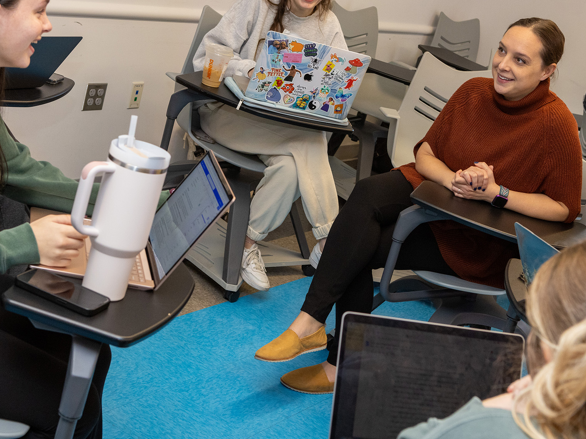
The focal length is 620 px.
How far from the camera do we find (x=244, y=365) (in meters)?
2.06

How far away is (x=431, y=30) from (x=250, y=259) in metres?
3.00

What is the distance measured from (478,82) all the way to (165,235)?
1461 mm

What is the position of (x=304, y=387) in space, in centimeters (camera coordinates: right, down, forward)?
(4, 53, 200)

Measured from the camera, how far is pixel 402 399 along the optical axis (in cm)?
91

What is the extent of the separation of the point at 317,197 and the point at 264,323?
0.53 metres

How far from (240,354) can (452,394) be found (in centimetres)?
128

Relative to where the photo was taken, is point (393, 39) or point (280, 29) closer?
point (280, 29)

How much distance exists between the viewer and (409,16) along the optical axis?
4428 mm

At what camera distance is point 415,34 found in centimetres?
455

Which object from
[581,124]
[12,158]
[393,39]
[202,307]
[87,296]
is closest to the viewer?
[87,296]

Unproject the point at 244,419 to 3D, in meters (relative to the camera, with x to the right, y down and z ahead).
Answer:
(-0.14, 0.58, 1.83)

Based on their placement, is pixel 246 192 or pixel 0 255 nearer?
pixel 0 255

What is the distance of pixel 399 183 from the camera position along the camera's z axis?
6.89 ft

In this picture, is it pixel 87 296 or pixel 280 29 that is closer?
pixel 87 296

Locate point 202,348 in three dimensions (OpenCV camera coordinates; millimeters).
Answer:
(-303, 432, 2103)

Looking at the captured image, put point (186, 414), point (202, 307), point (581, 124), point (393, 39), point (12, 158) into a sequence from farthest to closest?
point (393, 39) → point (581, 124) → point (202, 307) → point (186, 414) → point (12, 158)

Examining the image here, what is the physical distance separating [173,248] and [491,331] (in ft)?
1.70

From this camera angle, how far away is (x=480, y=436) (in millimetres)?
623

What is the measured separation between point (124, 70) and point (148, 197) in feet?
7.14

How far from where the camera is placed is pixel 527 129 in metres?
1.98

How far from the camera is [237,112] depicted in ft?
7.92

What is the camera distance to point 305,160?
2431 millimetres
